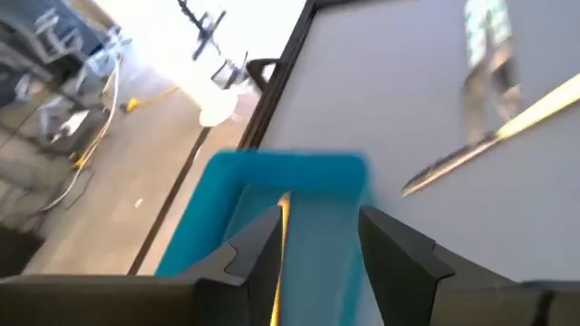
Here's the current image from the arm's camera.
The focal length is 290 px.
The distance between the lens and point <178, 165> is 1.86 m.
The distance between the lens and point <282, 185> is 0.34 m.
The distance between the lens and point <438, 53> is 0.36 m.
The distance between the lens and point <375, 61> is 0.40 m.
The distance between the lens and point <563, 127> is 0.26 m.
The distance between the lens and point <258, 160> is 0.32 m.
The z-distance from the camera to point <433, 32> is 0.38 m.
